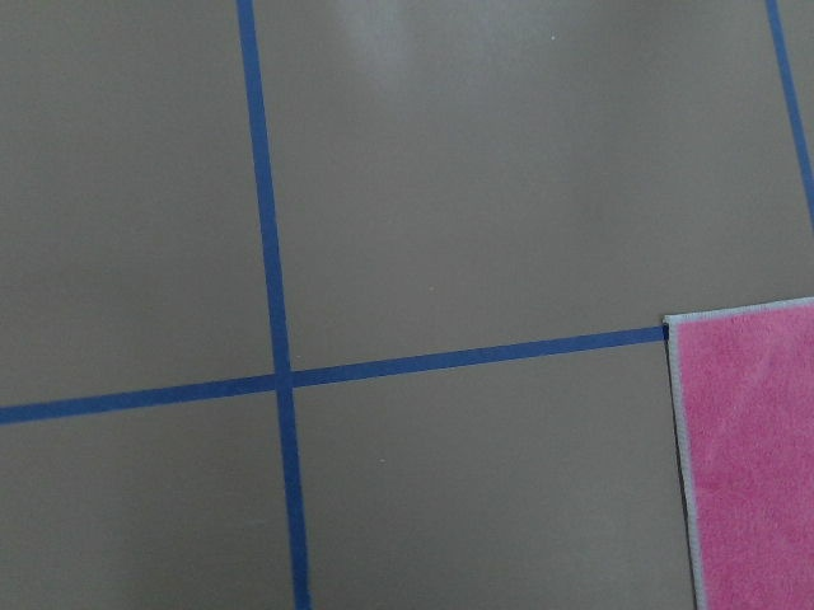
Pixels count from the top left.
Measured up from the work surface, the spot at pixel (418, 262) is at 0.0 cm.
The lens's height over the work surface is 33.3 cm.
